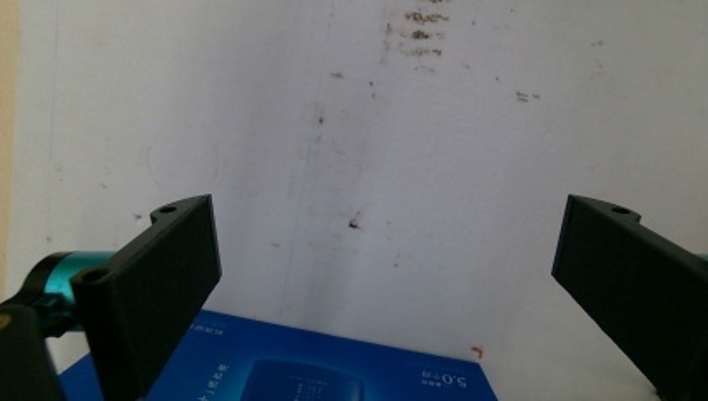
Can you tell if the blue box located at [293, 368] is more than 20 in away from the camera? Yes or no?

no

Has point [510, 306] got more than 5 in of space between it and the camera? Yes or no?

yes

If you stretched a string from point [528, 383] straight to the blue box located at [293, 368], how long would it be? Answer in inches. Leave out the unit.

7.2

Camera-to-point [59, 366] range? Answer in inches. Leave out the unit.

10.6

